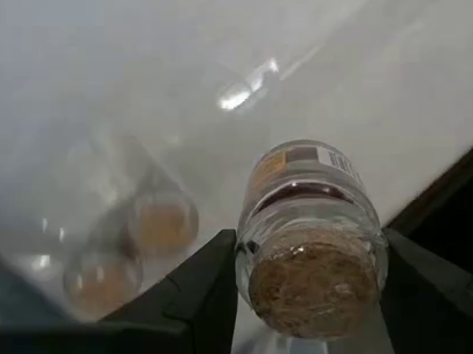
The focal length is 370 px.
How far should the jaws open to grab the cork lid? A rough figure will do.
About 28 mm.
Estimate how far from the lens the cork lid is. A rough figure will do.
Around 79 mm.
